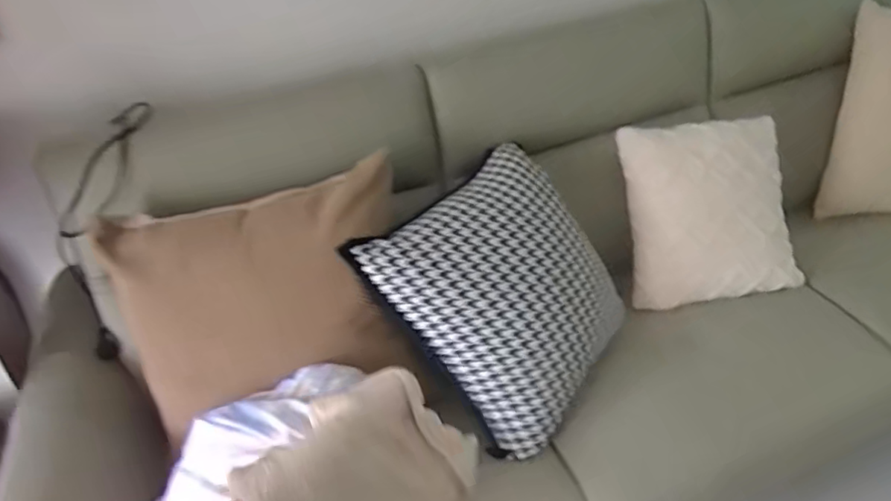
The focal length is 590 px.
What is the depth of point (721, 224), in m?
1.26
